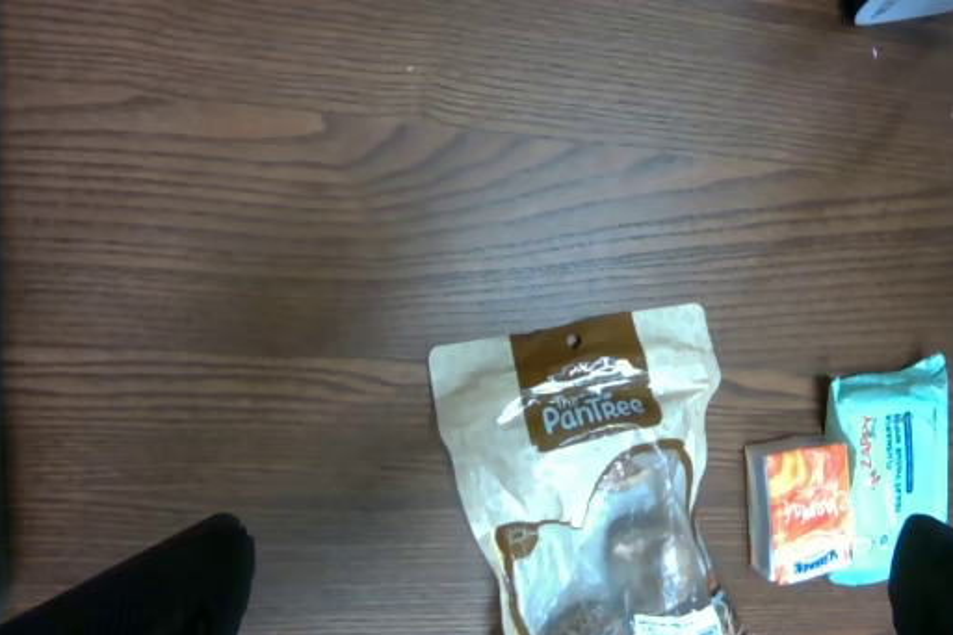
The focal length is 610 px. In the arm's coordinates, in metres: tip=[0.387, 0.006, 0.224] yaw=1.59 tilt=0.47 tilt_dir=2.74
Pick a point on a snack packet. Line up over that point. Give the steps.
Snack packet: pixel (573, 400)
Going straight down, the gripper lands at: (472, 388)
Gap right in the image ~ 0.051 m
Gap up in the image ~ -0.006 m
Image right, in the arm's axes = (cos(yaw), sin(yaw)) = (cos(1.59), sin(1.59)) = (-0.019, 1.000)
Image up, in the arm's axes = (-sin(yaw), cos(yaw)) = (-1.000, -0.019)
Move = gap right * image right + gap up * image up = 0.051 * (-0.019, 1.000) + (-0.006) * (-1.000, -0.019) = (0.005, 0.051) m
Target = tip + move = (0.387, 0.006) + (0.005, 0.051) = (0.392, 0.057) m
Distance to move = sqrt(0.005**2 + 0.051**2) = 0.051 m
Already lined up (within 0.02 m)? 0.051 >= 0.02, so no
